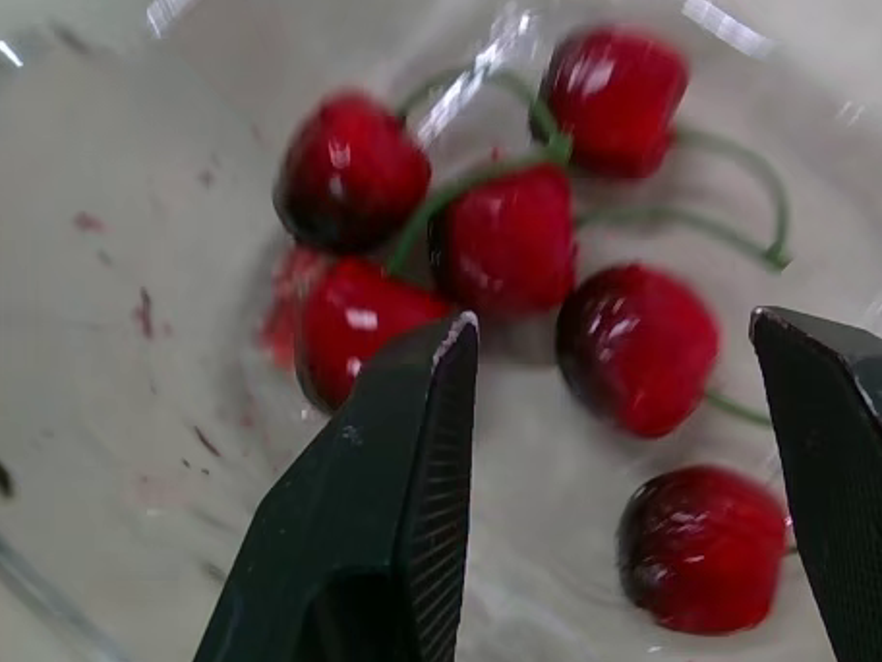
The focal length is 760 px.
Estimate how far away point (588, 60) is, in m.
0.138
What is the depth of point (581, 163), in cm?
14.8
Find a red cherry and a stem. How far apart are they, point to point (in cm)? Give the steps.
Red cherry: pixel (701, 531), depth ~ 13.6 cm
Stem: pixel (770, 256), depth ~ 15.1 cm
Difference in the image plane ~ 5.2 cm
Depth difference = 15.1 - 13.6 = 1.5 cm
Total distance = sqrt(difference in the image plane**2 + depth difference**2) = sqrt(5.2**2 + 1.5**2) = 5.4 cm
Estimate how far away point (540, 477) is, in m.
0.147
